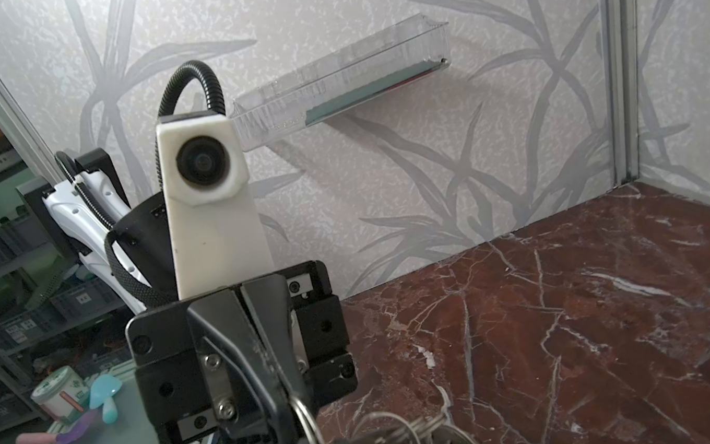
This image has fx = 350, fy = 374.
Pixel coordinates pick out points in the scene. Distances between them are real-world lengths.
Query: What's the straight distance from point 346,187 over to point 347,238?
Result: Roughly 10.5 centimeters.
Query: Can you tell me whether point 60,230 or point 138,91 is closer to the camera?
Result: Point 60,230.
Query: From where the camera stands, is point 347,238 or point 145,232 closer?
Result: Point 145,232.
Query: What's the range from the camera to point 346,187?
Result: Roughly 73.0 centimeters.
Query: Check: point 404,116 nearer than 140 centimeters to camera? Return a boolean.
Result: True
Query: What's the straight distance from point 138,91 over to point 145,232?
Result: Roughly 53.4 centimeters.
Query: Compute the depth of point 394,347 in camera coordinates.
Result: Roughly 55.6 centimeters.
